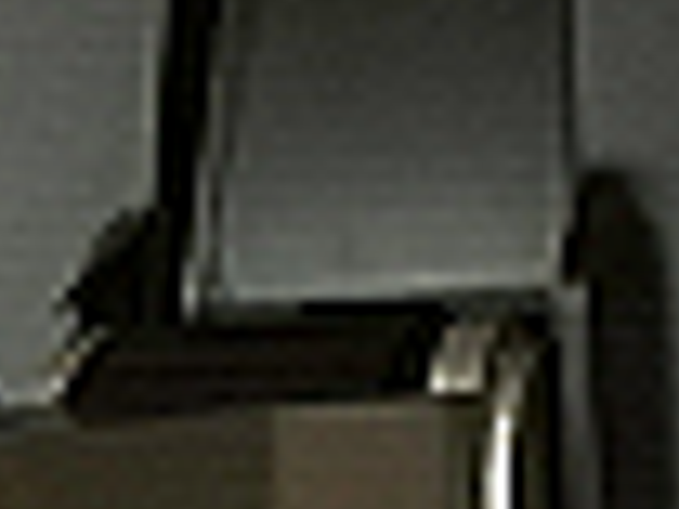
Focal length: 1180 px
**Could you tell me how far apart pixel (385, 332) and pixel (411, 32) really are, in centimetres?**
roughly 18.5 cm

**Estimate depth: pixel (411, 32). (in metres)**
roughly 0.510 m

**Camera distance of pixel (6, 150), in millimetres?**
roughly 557 mm

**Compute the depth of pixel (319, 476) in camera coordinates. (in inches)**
roughly 11.1 in

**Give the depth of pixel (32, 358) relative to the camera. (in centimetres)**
roughly 52.7 cm

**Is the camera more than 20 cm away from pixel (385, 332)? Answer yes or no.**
yes

